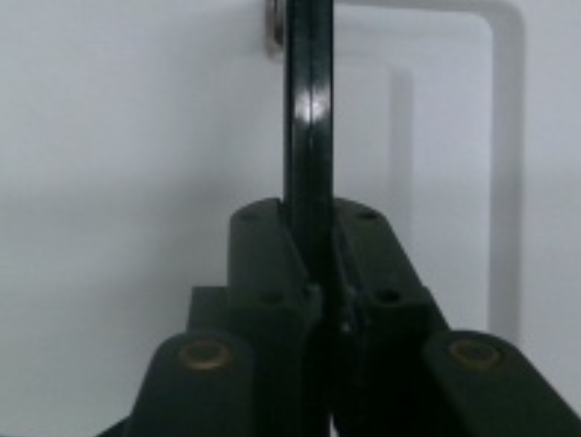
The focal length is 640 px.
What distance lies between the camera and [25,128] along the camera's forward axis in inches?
6.19

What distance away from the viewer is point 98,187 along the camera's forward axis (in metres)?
0.162

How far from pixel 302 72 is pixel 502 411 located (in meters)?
0.054

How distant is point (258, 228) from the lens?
0.102 m

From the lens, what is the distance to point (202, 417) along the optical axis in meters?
0.062

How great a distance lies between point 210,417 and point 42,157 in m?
0.117

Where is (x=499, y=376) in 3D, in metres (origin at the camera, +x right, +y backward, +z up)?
(0.023, -0.071, -0.017)

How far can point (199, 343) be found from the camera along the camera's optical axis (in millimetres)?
74

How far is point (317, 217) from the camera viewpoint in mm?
97

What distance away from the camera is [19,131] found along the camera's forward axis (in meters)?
0.157

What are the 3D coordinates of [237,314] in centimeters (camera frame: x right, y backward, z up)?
(-0.7, -7.8, -1.2)

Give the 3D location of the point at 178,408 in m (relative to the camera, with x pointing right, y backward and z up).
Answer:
(-0.011, -0.063, -0.019)

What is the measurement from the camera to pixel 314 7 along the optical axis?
0.305 ft

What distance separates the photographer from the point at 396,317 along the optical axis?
0.260 ft
